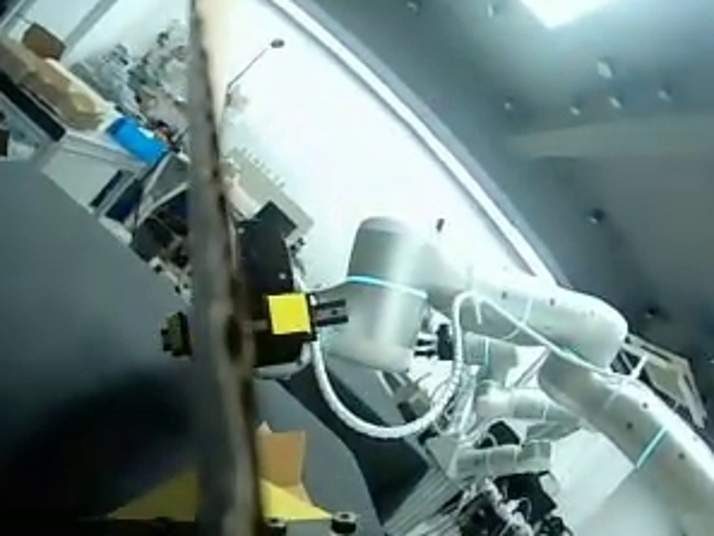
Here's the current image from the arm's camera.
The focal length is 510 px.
Q1. Now determine: point (x=578, y=97) or point (x=506, y=133), which is farther from the camera?
A1. Point (x=506, y=133)

Q2. Please tell me the depth of point (x=116, y=34) as seen from the camera. Report lengths in meters.
A2. 3.98 meters

Q3. How far does point (x=357, y=18) sit from point (x=116, y=34) in meters?
A3. 2.24 meters

Q4. Which of point (x=287, y=61) and point (x=494, y=49) is the camera farther from?
A4. Point (x=287, y=61)

Q5. Please report the distance between the lens and point (x=465, y=126). Report lengths in meters.
A5. 4.64 meters

Q6. Distance of point (x=357, y=18) from the lens in meters?
A6. 4.29 meters

